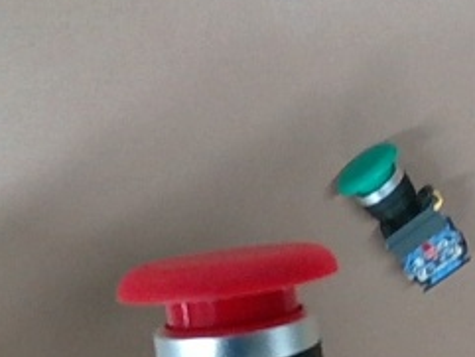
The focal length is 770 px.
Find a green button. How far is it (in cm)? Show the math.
Pixel: (373, 166)
Opposite edges: (342, 192), (396, 149)
Size in the image = √((396 - 342)² + (192 - 149)²) = 69 px
True size ≈ 3.6 cm
Depth = focal length · true size / size in the image = 770 · 3.6 / 69 = 40.2 cm
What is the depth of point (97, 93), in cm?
41.1
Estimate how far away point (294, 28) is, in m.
0.396
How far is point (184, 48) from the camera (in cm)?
40.1
